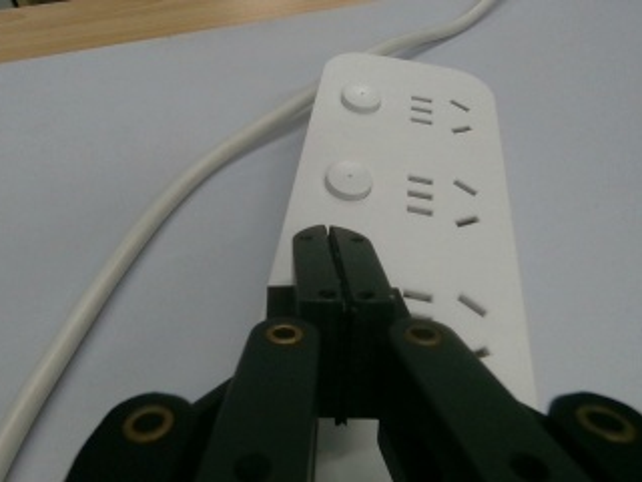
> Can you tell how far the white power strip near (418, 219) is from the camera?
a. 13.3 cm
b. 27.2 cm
a
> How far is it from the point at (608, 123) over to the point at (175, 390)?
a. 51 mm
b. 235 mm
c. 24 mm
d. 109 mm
b
